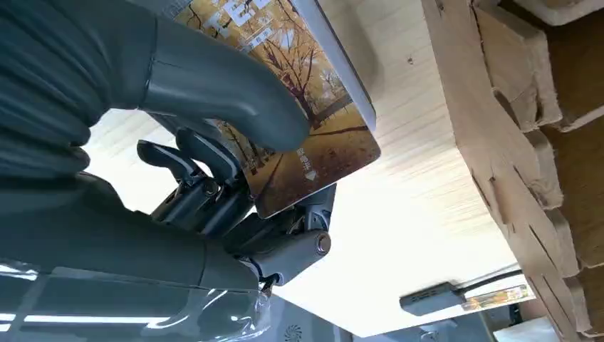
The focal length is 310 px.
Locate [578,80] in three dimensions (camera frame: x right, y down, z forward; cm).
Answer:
(7.4, -2.5, 8.2)

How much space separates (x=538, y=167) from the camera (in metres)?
0.087

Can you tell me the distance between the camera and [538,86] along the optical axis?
7.5 cm

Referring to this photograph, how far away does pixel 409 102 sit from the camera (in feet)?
0.633

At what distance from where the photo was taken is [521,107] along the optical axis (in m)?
0.084

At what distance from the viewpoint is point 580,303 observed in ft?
0.361

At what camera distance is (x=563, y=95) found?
0.082 m

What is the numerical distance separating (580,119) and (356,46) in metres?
0.109

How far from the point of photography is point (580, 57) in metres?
0.084

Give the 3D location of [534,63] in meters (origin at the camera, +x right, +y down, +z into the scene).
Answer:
(0.055, -0.026, 0.072)

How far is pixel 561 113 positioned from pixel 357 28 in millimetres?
102

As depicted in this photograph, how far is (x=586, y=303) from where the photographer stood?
11.3cm

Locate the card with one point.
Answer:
(330,154)
